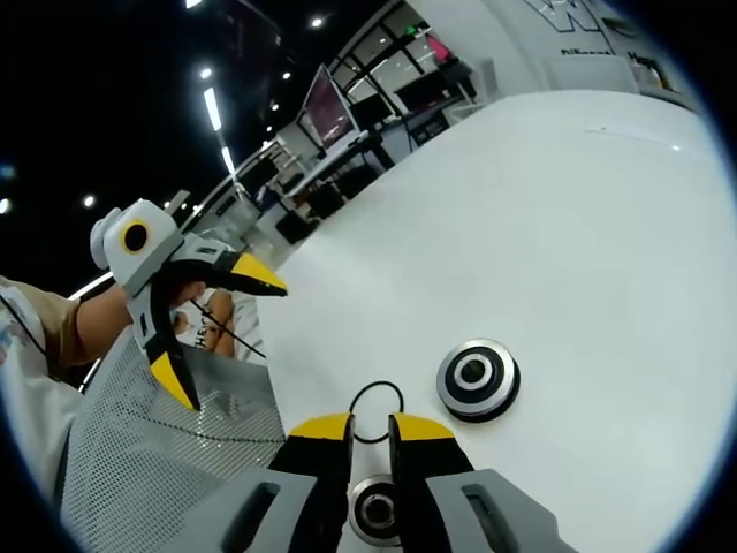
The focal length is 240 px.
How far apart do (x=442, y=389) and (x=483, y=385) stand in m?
0.022

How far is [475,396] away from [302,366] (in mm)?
170

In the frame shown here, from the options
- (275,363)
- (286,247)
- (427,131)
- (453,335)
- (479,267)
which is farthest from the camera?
(286,247)

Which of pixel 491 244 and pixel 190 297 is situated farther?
pixel 190 297

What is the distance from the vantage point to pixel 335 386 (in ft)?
0.594

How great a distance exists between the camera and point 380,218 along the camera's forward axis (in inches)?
14.18

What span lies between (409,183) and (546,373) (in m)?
0.387

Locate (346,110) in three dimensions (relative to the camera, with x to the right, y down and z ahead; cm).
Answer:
(-6.3, -45.4, 47.8)

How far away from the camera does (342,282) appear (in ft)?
0.944

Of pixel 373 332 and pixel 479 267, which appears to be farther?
pixel 373 332

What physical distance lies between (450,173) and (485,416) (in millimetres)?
352

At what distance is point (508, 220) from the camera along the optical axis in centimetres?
19.3

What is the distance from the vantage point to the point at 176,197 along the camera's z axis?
9.079 feet

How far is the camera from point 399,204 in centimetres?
35.8

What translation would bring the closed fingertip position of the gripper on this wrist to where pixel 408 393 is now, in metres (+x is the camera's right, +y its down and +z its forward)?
(0.019, 0.002, 0.017)

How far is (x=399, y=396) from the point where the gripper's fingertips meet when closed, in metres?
0.024

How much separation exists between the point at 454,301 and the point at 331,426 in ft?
0.409

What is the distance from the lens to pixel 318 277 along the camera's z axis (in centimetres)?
34.1

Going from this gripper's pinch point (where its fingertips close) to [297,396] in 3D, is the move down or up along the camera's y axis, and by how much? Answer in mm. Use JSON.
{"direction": "down", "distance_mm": 31}

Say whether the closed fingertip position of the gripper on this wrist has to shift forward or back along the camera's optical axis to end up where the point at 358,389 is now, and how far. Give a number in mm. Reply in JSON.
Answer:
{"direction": "forward", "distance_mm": 41}

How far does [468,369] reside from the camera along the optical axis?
11.1cm

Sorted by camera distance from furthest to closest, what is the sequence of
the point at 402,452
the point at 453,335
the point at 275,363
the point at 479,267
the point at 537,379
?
1. the point at 275,363
2. the point at 479,267
3. the point at 453,335
4. the point at 537,379
5. the point at 402,452

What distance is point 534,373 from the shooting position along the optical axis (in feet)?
0.339

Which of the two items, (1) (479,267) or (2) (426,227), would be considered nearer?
(1) (479,267)

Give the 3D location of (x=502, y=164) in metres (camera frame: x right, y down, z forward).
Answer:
(0.183, -0.180, 0.270)

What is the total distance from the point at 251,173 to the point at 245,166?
1.229m

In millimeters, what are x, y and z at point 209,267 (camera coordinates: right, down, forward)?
(-130, -20, 163)
